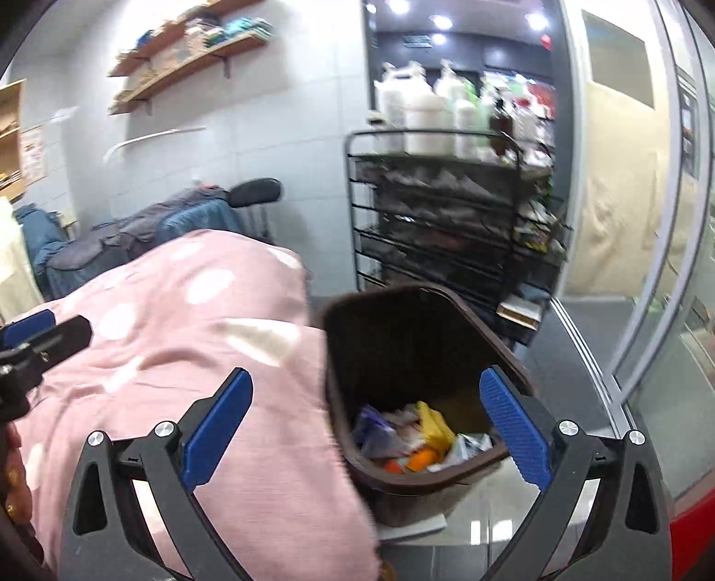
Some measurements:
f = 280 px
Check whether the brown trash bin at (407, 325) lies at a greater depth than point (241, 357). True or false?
True
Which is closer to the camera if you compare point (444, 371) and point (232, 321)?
Point (232, 321)
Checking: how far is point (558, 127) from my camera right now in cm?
Approximately 97.2 centimeters
